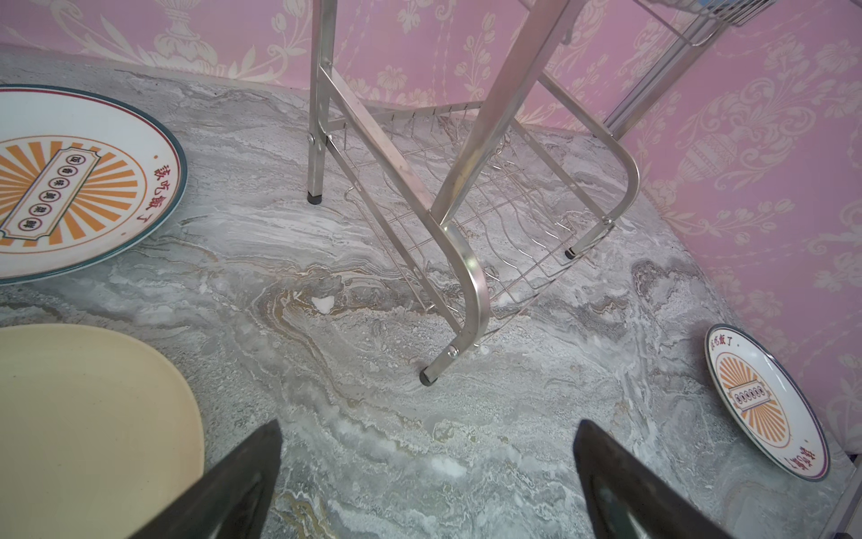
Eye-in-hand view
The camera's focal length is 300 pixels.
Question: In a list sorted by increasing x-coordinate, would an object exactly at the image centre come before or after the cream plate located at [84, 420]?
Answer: after

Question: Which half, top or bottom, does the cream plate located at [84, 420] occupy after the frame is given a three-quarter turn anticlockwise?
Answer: top

